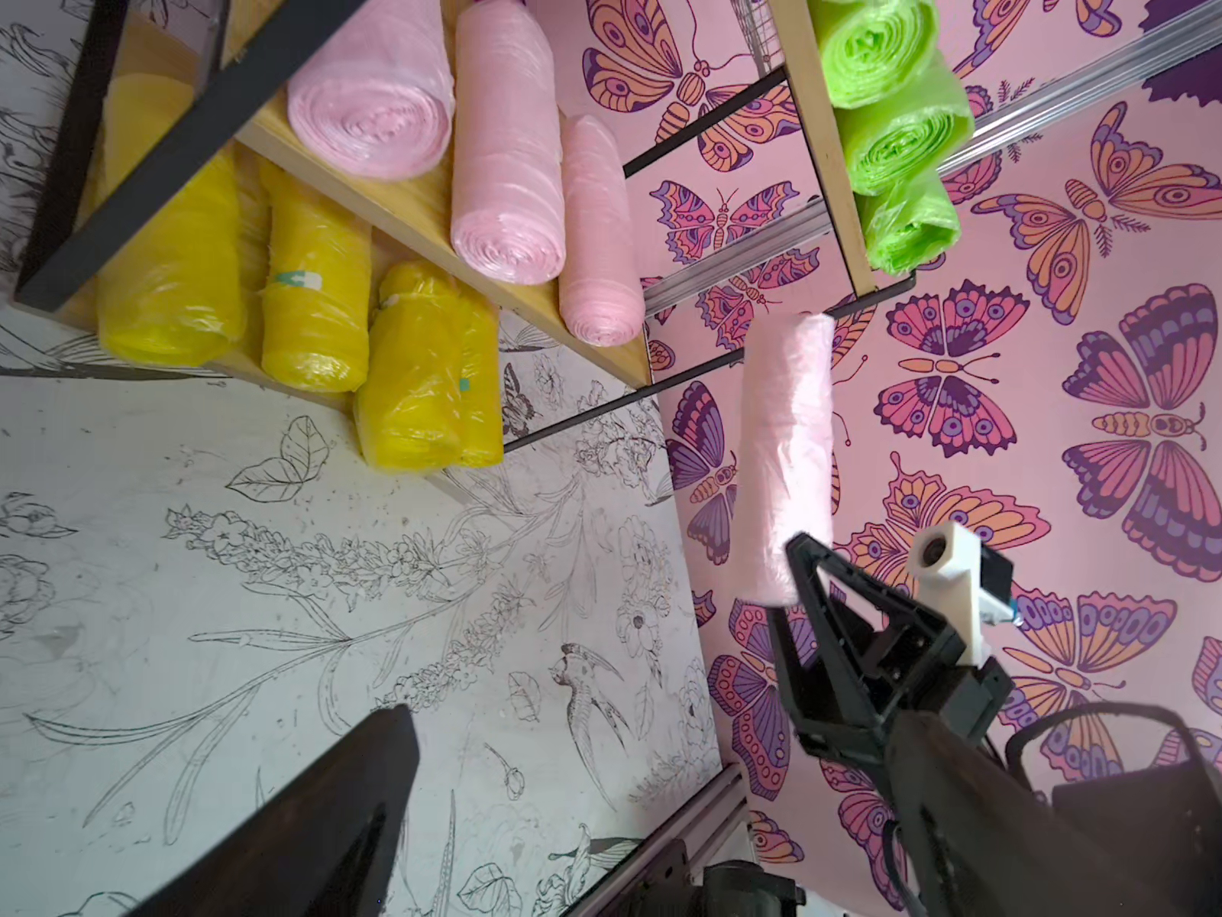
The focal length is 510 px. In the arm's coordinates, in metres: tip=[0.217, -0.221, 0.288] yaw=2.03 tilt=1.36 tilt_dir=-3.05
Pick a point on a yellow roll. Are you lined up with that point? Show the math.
Yellow roll: at (317, 294)
Spot straight below the gripper: (47, 821)
Error right in the picture: about -0.033 m, after correcting for the viewing angle (in raw pixels, the point is right of the landing spot)
Error up in the picture: about 0.242 m
Picture right, in the arm's axes = (cos(yaw), sin(yaw)) = (cos(2.03), sin(2.03)) = (-0.443, 0.896)
Picture up, in the arm's axes = (-sin(yaw), cos(yaw)) = (-0.896, -0.443)
Move = error right * picture right + error up * picture up = -0.033 * (-0.443, 0.896) + 0.242 * (-0.896, -0.443) = (-0.202, -0.137) m
Target = tip + move = (0.217, -0.221) + (-0.202, -0.137) = (0.015, -0.358) m
Distance to move = sqrt((-0.202)^2 + (-0.137)^2) = 0.244 m
Lined up (within 0.02 m)? 0.244 >= 0.02, so no
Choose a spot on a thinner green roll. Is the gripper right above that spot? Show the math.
Thinner green roll: at (913, 227)
Spot straight below the gripper: (47, 821)
Error right in the picture: about 0.125 m
Error up in the picture: about 0.271 m
Picture right, in the arm's axes = (cos(yaw), sin(yaw)) = (cos(2.03), sin(2.03)) = (-0.443, 0.896)
Picture up, in the arm's axes = (-sin(yaw), cos(yaw)) = (-0.896, -0.443)
Move = error right * picture right + error up * picture up = 0.125 * (-0.443, 0.896) + 0.271 * (-0.896, -0.443) = (-0.298, -0.008) m
Target = tip + move = (0.217, -0.221) + (-0.298, -0.008) = (-0.081, -0.229) m
Distance to move = sqrt((-0.298)^2 + (-0.008)^2) = 0.298 m
Lined up (within 0.02 m)? 0.298 >= 0.02, so no
